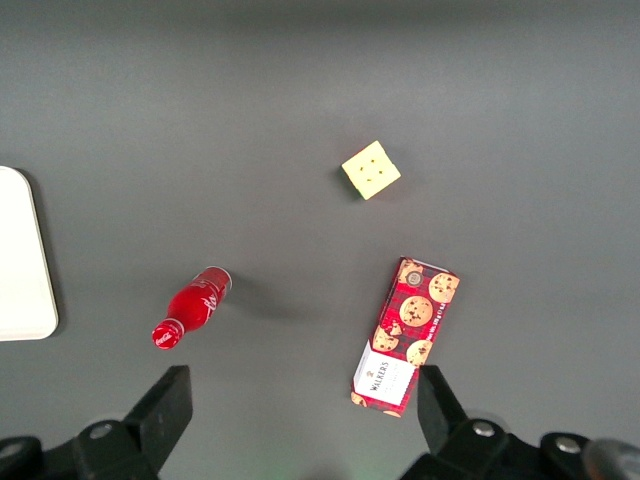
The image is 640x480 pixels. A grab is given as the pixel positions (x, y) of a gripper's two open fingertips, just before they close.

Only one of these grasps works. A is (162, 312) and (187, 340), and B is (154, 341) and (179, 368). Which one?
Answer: A

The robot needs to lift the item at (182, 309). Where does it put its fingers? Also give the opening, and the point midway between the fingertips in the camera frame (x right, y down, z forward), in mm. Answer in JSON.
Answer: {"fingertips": [[152, 309], [201, 332]], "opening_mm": 61, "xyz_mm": [-170, 93, 441]}

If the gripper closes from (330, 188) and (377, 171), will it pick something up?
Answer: No

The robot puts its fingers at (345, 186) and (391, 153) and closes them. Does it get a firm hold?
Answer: Yes

